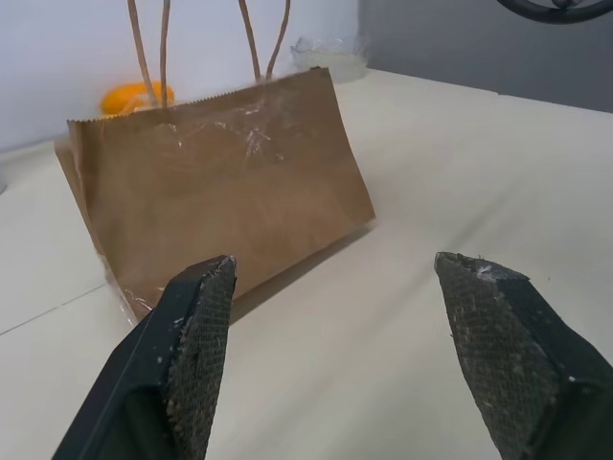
1. How far off is the point at (221,182) from whoever took this picture in centimeters?
It's about 24.0 centimetres away.
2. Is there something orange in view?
Yes, an orange object is partly visible at the back.
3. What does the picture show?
A brown paper bag with twisted handles stands on a pale surface, with two dark gripper fingers in the foreground and a few partly hidden items behind it.
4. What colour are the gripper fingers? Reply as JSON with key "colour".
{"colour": "black"}
